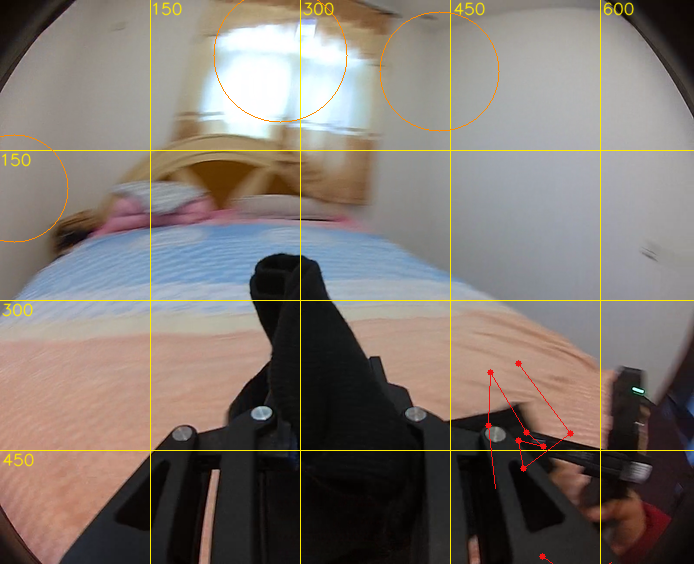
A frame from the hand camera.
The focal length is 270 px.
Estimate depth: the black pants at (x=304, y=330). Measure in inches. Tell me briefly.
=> About 3.9 inches.
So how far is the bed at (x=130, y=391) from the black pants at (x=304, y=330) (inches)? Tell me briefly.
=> About 13.5 inches.
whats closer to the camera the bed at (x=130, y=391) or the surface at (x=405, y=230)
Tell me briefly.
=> The bed at (x=130, y=391).
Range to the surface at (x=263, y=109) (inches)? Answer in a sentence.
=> I'd estimate 56.4 inches.
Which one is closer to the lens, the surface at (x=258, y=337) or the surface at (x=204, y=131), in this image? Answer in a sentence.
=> The closer one is the surface at (x=258, y=337).
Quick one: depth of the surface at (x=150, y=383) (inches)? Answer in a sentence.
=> The depth is 11.4 inches.
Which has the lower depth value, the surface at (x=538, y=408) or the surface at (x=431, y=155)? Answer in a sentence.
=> Pretty sure it's the surface at (x=538, y=408).
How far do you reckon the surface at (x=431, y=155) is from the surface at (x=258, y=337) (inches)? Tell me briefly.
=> Close to 74.7 inches.
